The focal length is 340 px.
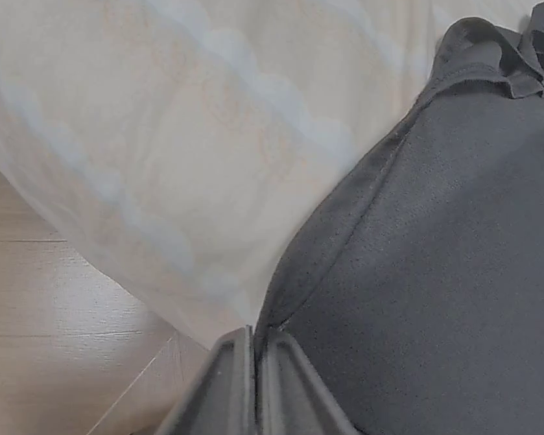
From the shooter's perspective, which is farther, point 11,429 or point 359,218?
point 11,429

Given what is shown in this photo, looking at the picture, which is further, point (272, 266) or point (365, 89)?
point (365, 89)

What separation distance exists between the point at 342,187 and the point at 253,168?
1.40 inches

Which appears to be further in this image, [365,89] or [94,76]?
[365,89]

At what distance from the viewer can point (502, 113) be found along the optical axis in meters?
0.174

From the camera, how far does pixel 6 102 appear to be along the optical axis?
0.377ft

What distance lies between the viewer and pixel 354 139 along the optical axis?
141 millimetres

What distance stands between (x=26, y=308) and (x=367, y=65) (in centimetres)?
53.3

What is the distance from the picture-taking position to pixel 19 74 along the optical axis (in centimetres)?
10.6

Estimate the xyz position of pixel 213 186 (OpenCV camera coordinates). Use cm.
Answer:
(-2.1, -1.1, 12.2)

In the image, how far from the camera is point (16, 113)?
0.377 ft

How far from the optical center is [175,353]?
48.6cm

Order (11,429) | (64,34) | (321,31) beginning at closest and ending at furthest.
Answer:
(64,34)
(321,31)
(11,429)

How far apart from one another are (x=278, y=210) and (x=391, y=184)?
0.052 metres

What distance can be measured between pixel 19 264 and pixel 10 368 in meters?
0.156

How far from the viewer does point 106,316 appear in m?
0.468

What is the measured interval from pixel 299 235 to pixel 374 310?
0.138 ft

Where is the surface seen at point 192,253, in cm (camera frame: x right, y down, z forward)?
(-2.9, 1.4, 12.3)

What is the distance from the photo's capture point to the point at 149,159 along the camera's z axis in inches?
4.59

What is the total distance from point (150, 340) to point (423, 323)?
447 mm

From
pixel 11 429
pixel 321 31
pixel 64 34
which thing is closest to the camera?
pixel 64 34

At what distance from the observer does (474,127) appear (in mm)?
163

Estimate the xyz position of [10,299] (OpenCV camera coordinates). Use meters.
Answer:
(-0.380, 0.134, 0.415)
